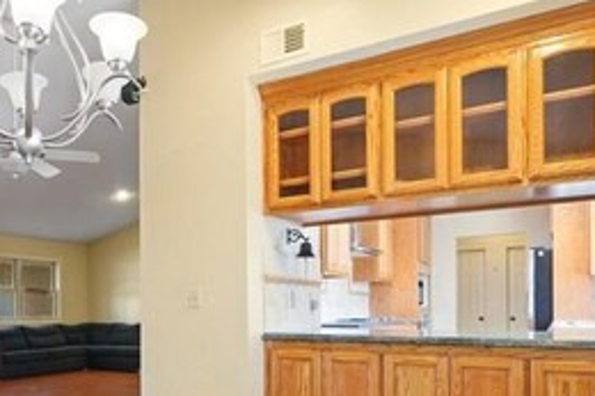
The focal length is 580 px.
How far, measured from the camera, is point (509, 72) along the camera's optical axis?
3124mm

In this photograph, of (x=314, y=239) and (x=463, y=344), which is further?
(x=314, y=239)

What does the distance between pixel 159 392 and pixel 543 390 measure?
6.86 ft

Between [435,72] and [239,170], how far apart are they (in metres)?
1.12

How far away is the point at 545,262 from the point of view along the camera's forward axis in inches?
232

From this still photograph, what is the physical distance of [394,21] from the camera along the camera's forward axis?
3.21 m

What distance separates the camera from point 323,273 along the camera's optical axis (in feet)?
14.2

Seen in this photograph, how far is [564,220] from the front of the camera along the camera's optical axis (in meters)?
5.74

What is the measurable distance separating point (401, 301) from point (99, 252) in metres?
6.67

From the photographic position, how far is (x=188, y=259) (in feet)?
11.3

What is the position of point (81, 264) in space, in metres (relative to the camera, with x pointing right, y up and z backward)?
(-4.21, -1.29, -10.58)

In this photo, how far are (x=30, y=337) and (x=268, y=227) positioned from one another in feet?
21.9

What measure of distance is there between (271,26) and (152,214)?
128cm

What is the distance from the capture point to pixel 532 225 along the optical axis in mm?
6415

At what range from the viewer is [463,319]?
665 centimetres

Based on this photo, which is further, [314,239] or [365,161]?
[314,239]

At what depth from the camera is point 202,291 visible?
11.1 feet

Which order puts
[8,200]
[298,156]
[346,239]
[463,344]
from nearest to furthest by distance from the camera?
1. [463,344]
2. [298,156]
3. [346,239]
4. [8,200]

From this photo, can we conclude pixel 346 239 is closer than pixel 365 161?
No

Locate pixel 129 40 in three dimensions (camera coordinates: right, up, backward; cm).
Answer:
(-70, 61, -240)

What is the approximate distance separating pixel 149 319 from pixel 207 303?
1.48 ft

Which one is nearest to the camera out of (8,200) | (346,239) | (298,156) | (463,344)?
(463,344)

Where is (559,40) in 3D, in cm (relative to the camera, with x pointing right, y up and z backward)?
(113, 66, -306)
